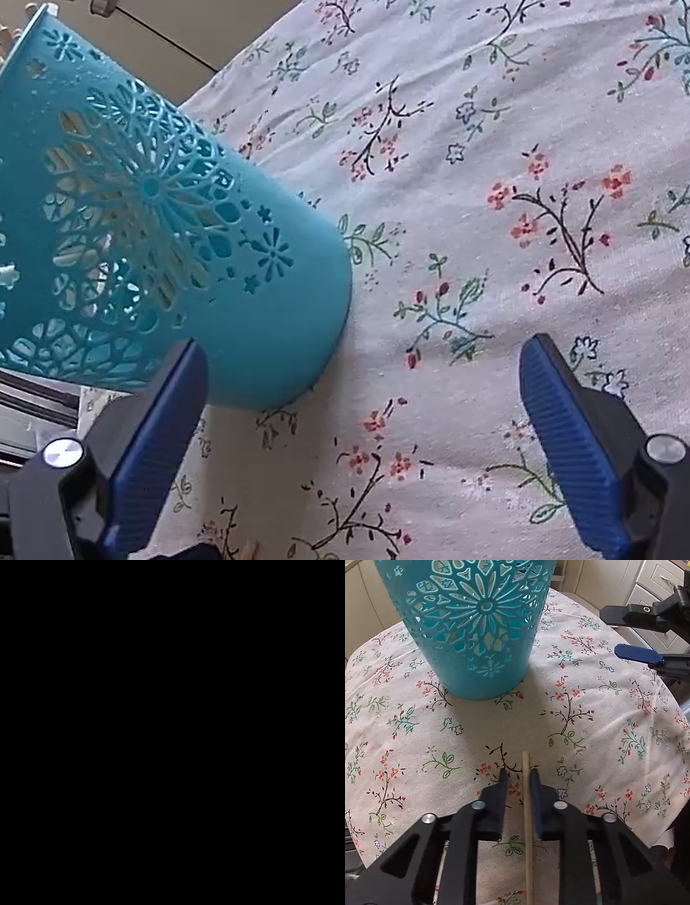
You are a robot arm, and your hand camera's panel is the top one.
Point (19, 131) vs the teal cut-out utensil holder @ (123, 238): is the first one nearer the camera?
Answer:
Yes
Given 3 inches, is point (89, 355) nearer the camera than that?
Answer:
No
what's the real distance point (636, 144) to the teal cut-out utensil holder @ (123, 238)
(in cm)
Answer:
~16.1 centimetres
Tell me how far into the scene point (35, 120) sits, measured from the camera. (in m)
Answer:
~0.123 metres
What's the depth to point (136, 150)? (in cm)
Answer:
~15.0 centimetres
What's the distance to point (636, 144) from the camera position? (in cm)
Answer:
~14.7 centimetres
